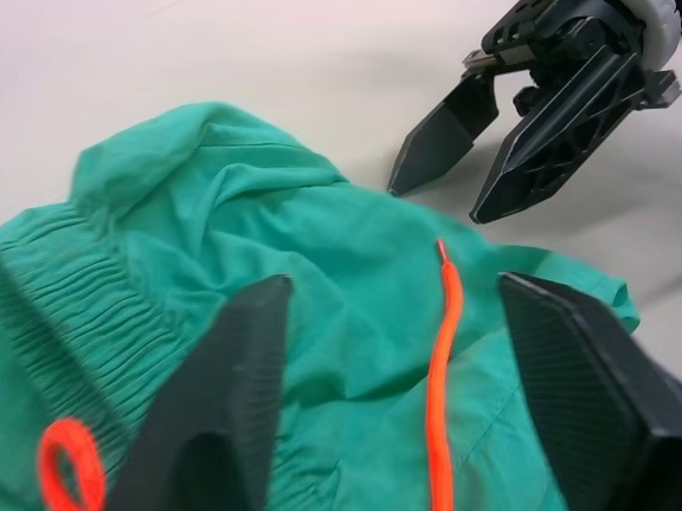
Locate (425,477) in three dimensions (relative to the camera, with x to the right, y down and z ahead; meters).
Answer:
(0.022, 0.059, 0.123)

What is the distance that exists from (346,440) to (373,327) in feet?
0.15

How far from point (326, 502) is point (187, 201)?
0.12m

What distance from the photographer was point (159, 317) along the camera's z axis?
135 millimetres

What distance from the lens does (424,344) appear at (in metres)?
0.16

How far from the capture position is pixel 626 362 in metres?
0.06

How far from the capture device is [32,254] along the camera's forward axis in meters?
0.14

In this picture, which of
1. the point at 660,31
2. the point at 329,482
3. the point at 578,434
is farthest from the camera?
the point at 660,31

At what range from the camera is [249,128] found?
205mm

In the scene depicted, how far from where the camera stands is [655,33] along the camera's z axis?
162 millimetres

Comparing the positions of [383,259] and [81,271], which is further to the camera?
[383,259]

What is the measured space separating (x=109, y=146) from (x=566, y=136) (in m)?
0.17

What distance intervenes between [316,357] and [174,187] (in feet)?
0.29

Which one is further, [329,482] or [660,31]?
[660,31]

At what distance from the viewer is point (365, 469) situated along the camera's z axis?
0.417 ft

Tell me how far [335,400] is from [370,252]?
5.7 centimetres

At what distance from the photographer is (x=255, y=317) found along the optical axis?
0.07m

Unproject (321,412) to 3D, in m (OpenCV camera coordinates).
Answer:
(-0.006, 0.047, 0.140)

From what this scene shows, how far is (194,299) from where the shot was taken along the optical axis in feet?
0.49

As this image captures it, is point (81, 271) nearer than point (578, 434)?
No

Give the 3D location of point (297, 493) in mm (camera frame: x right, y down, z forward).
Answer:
(-11, 62, 121)

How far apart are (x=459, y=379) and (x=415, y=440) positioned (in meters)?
0.02

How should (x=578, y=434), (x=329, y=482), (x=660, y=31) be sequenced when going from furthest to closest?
1. (x=660, y=31)
2. (x=329, y=482)
3. (x=578, y=434)
